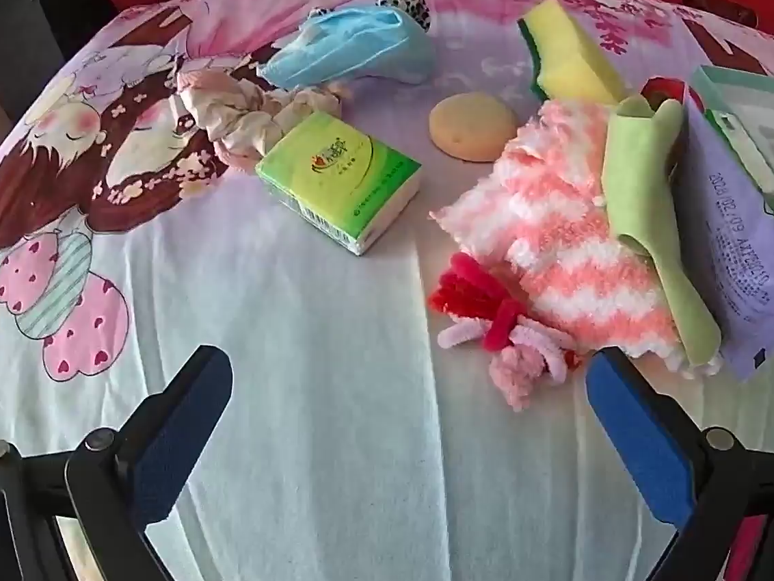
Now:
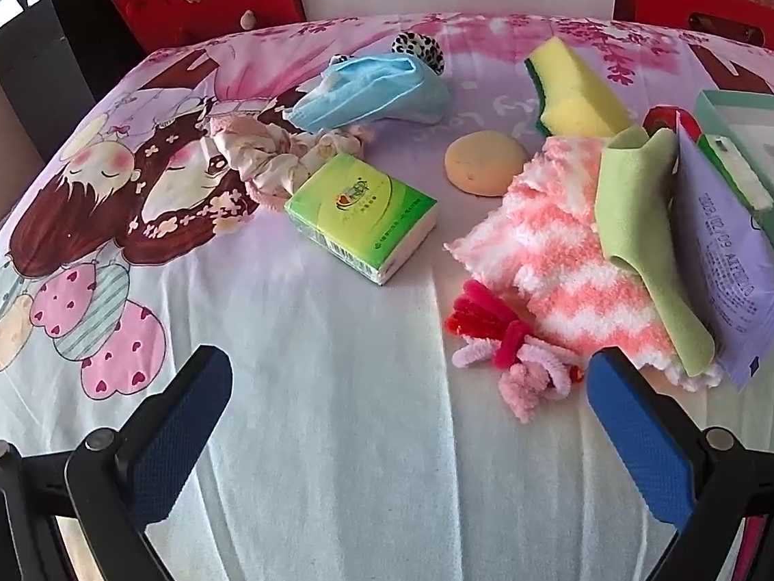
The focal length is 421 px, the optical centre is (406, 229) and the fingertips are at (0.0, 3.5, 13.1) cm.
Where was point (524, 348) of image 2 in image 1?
[518, 330]
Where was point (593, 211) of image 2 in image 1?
[600, 183]
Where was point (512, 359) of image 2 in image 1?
[504, 341]
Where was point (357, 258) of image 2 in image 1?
[334, 225]
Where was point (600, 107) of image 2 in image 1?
[600, 72]
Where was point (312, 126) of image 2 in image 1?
[288, 83]
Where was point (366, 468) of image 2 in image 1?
[346, 458]
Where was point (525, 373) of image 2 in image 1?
[518, 357]
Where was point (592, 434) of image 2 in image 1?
[587, 425]
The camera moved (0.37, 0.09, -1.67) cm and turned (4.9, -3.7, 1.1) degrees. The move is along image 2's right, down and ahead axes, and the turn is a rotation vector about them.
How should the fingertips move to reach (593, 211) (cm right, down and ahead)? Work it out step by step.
In image 1: (600, 183)
Lens distortion: significant, but it mostly cancels in the depth
Without the rotation = (600, 183) rotated by (-4.9, 3.7, -1.1) degrees = (632, 214)
Parallax in x = 632 − 593 = 39 px
Pixels from centre = 632 − 406 = 226 px
Depth = (focal length × move right − pixels from centre × move ahead) / parallax = (421 × 0.37 − 226 × (-1.67)) / 39 = (155.77 − (-377.42)) / 39 = 533.19 / 39 = 13.7 cm
Right of the camera ≈ 6.5 cm
Down from the camera ≈ -0.6 cm
Offset = (right, down, depth) − fingertips = (6.5, -0.6, 13.7) − (0.0, 3.5, 13.1) = (6.5, -4.1, 0.6) cm
Between the fingers? no
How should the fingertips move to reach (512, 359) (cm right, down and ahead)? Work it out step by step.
In image 1: (504, 341)
Lens distortion: small
Without the rotation = (504, 341) rotated by (-4.9, 3.7, -1.1) degrees = (539, 381)
Parallax in x = 539 − 512 = 27 px
Pixels from centre = 539 − 406 = 133 px
Depth = (focal length × move right − pixels from centre × move ahead) / parallax = (421 × 0.37 − 133 × (-1.67)) / 27 = (155.77 − (-222.11)) / 27 = 377.88 / 27 = 14.0 cm
Right of the camera ≈ 3.7 cm
Down from the camera ≈ 4.6 cm
Offset = (right, down, depth) − fingertips = (3.7, 4.6, 14.0) − (0.0, 3.5, 13.1) = (3.7, 1.1, 0.9) cm
Between the fingers? maybe
